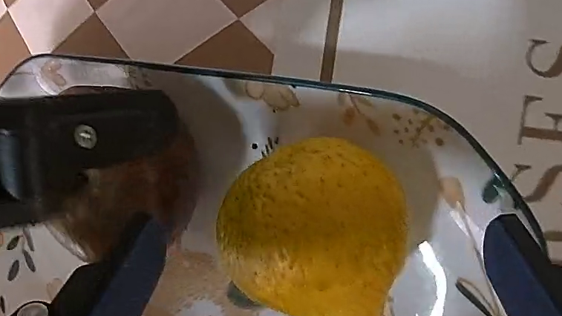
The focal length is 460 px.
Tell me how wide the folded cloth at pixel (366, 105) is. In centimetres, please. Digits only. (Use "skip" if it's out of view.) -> skip
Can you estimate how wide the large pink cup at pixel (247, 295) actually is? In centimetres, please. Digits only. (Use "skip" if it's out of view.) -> skip
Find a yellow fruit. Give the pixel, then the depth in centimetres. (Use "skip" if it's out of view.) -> (315, 234), 11.2 cm
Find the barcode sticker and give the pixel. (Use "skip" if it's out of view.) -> skip
